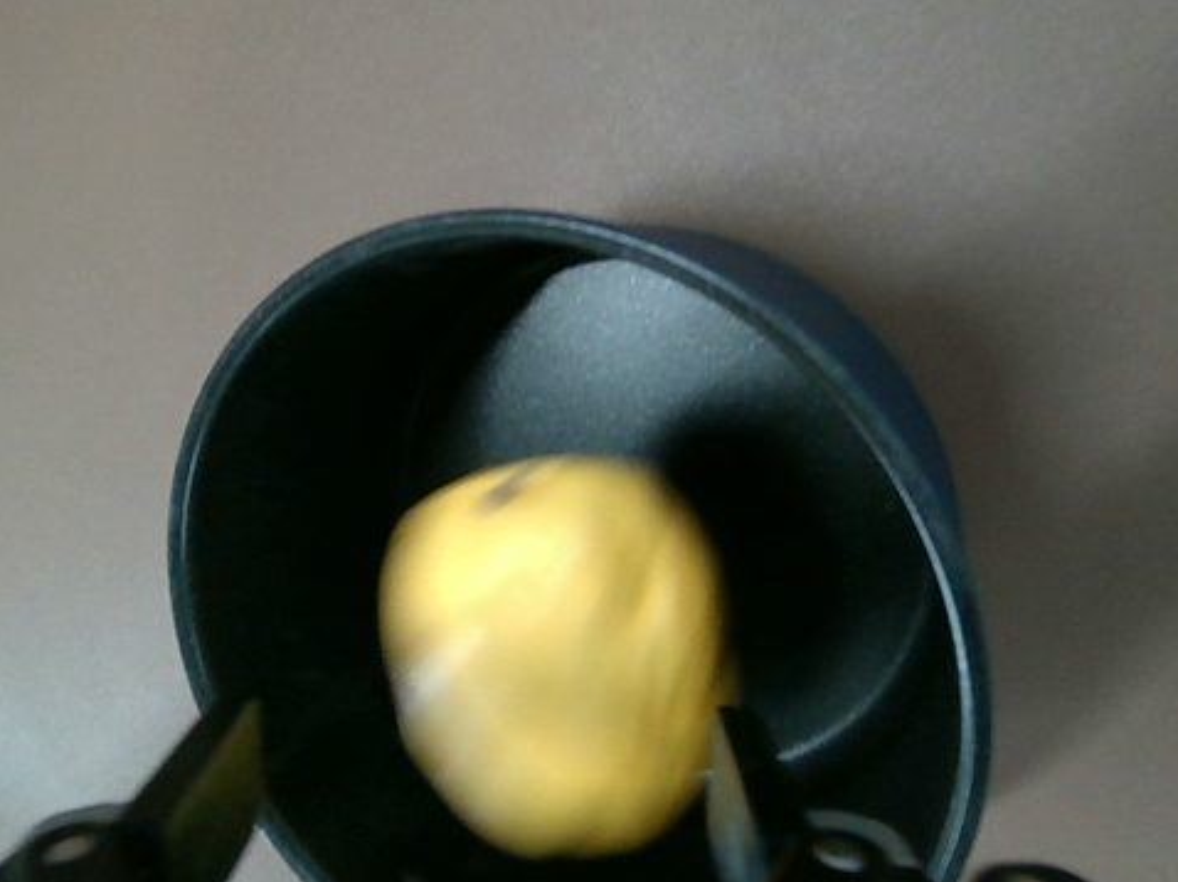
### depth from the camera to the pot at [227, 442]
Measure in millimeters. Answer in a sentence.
From the lens, the pot at [227, 442] is about 212 millimeters away.

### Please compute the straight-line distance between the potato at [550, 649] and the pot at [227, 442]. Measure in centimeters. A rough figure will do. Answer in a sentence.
The distance separating the potato at [550, 649] and the pot at [227, 442] is roughly 9 centimeters.

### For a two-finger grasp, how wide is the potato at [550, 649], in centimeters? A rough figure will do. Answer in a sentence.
To grasp the potato at [550, 649], the gripper must open about 7 centimeters.

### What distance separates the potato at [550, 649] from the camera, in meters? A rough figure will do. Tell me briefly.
The potato at [550, 649] is at a depth of 0.18 meters.

